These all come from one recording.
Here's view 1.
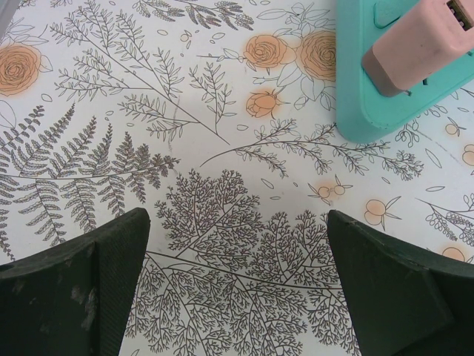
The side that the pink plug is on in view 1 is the right.
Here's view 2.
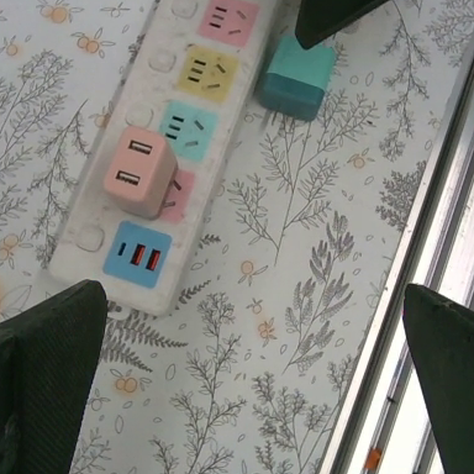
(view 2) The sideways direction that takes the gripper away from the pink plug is right.
